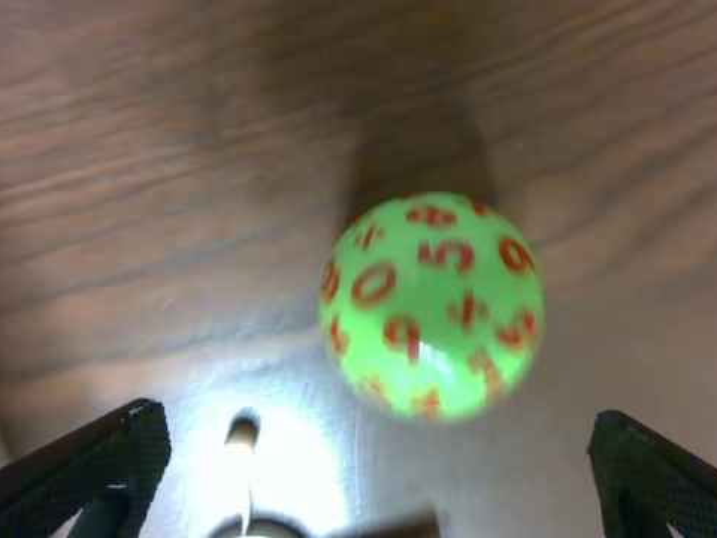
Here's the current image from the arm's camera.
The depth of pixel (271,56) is 16.5 cm.
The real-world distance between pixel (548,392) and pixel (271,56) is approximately 16.3 cm.
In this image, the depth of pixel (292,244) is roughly 17.6 cm.
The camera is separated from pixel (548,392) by 19.0 cm.
